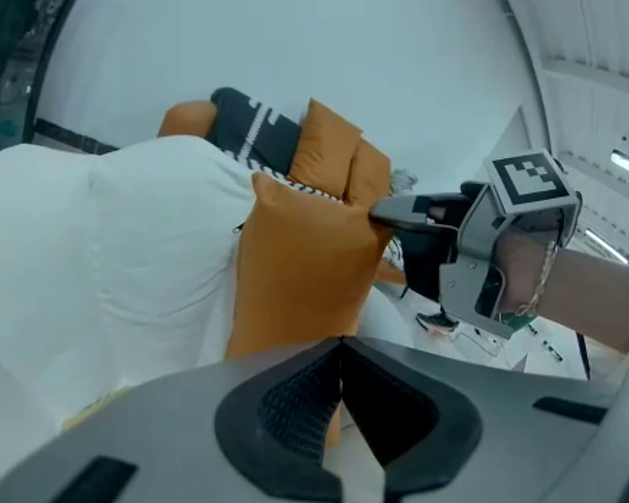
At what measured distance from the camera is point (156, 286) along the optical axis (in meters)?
0.260

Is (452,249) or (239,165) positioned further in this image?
(239,165)

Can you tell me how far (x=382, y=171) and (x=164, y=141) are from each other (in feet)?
4.446

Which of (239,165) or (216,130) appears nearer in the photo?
(239,165)

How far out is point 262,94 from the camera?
3.390ft

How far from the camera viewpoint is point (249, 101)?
100.0cm

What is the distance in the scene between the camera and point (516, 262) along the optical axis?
12.8cm

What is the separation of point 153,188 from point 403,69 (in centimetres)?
164.8

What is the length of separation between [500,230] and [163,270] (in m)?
0.360

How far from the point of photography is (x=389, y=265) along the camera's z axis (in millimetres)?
1148

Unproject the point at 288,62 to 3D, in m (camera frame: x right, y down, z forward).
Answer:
(-0.176, -1.047, 0.953)

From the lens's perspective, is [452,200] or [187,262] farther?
[187,262]

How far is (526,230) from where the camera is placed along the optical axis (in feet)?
0.429

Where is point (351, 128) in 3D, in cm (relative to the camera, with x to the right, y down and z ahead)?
(21.4, -74.4, 116.6)

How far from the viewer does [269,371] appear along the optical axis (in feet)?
0.261

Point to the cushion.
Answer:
[301, 276]

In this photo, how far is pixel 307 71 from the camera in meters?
1.007

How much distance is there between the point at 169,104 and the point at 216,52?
1.234ft
